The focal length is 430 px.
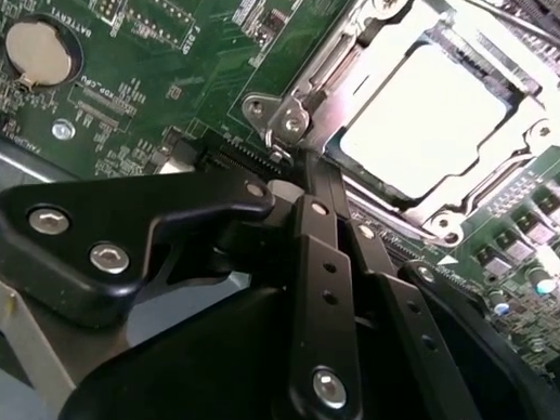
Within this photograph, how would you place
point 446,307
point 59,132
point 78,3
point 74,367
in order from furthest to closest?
point 59,132, point 78,3, point 446,307, point 74,367

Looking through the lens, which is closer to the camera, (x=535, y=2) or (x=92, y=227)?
(x=92, y=227)

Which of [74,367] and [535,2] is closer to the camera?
[74,367]

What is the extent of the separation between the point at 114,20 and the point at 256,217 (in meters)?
0.080

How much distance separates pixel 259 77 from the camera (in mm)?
141

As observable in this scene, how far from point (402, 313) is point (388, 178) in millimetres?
72

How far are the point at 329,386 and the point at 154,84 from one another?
116mm

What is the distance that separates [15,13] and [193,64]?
0.185 feet

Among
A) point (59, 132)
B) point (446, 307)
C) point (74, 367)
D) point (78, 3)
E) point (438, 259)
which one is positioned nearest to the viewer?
point (74, 367)

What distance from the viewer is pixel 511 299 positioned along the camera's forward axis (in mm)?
188

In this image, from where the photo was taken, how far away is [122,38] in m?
0.135

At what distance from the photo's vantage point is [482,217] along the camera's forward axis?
0.168 meters

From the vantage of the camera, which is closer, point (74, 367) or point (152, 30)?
point (74, 367)

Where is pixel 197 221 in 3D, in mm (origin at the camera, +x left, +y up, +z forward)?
(18, -3, 96)

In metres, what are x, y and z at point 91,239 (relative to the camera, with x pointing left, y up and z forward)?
(0.033, -0.005, 0.074)

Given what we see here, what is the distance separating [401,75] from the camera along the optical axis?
0.130m

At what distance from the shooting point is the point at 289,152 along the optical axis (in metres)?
0.151

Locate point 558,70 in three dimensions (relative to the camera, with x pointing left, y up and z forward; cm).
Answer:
(-8.9, 4.4, 13.5)

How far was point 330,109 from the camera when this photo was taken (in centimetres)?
13.9

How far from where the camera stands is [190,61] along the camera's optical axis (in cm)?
13.8

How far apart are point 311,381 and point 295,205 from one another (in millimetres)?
61

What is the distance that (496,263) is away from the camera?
171mm
